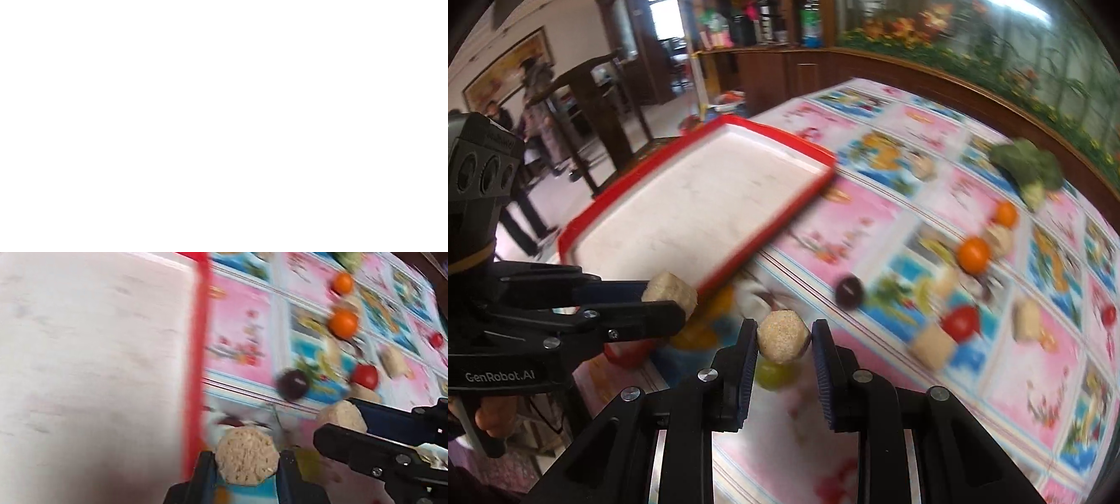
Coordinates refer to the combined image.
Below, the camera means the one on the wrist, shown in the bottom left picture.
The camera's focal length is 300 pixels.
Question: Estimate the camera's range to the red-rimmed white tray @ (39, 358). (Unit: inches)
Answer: About 6.3 in from the camera.

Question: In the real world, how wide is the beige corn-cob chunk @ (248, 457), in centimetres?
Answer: Around 2.4 cm across.

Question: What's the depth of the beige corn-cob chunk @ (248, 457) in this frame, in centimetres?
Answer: Estimated at 10.9 cm.

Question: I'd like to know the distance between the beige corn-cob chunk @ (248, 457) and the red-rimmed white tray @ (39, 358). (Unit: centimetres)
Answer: About 14.8 cm apart.

